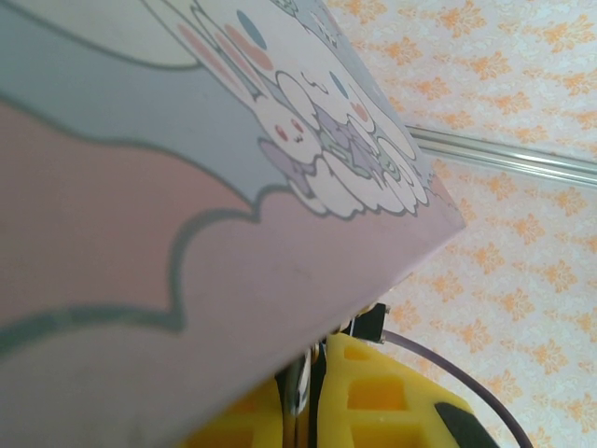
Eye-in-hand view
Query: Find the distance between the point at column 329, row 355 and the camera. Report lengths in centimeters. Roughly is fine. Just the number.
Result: 8
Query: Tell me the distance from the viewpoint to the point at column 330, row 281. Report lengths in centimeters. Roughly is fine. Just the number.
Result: 6
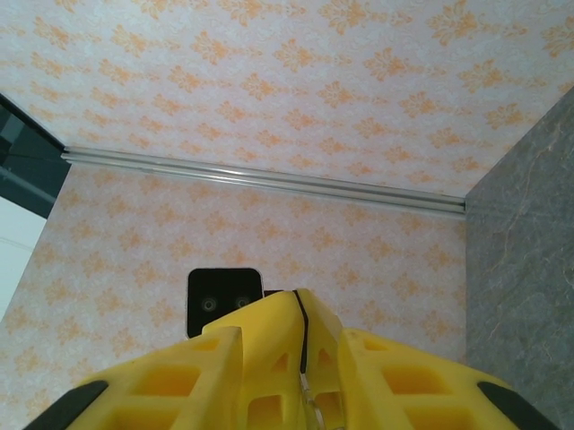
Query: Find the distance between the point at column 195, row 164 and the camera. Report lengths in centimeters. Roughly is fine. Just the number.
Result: 82
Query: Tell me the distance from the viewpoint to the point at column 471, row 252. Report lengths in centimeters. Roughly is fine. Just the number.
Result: 64
